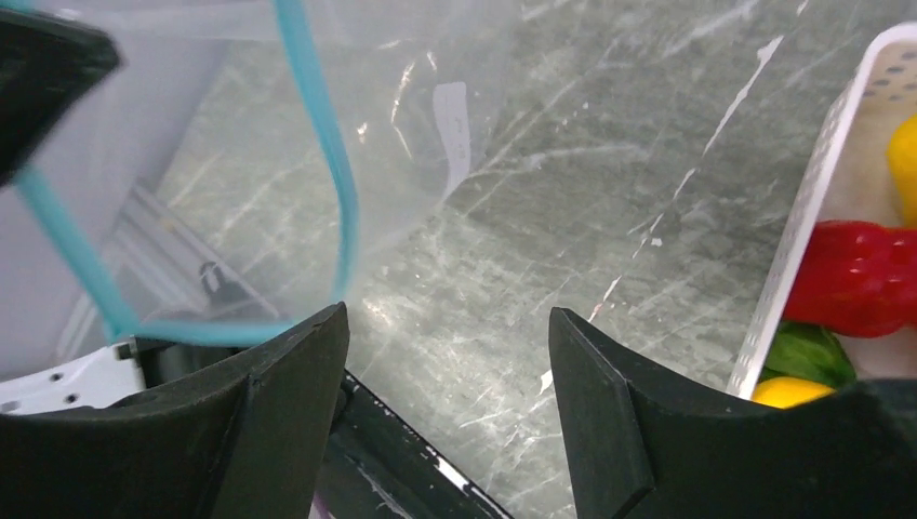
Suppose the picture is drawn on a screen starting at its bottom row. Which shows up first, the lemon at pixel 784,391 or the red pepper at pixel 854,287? the lemon
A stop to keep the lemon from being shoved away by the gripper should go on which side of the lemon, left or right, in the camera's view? right
